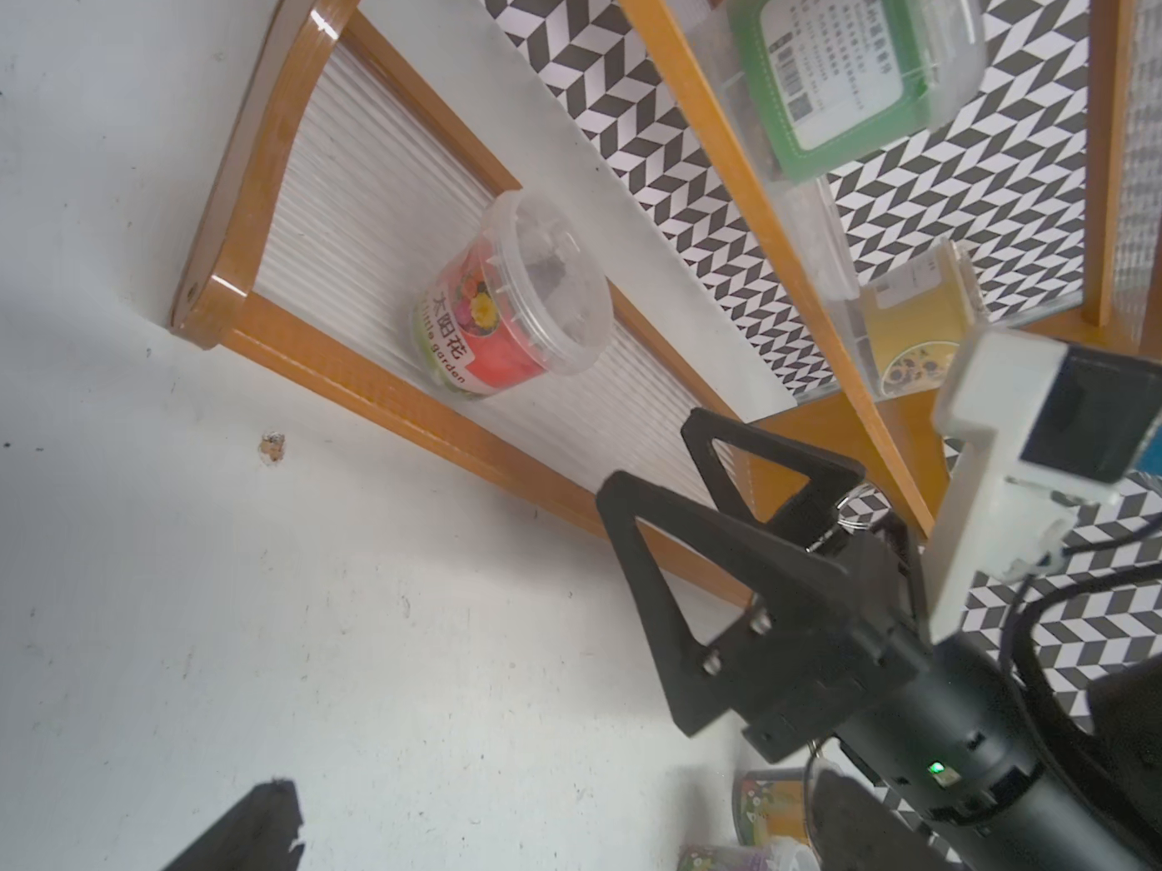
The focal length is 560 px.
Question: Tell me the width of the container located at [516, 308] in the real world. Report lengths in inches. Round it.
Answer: Around 3 inches.

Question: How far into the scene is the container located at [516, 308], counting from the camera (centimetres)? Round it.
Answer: Around 20 centimetres.

